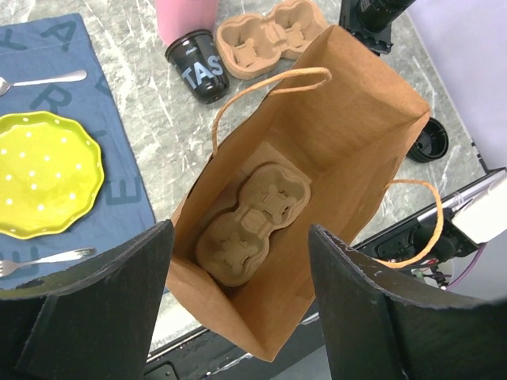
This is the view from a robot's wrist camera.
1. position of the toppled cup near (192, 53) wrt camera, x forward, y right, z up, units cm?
(49.7, -9.6, 22.3)
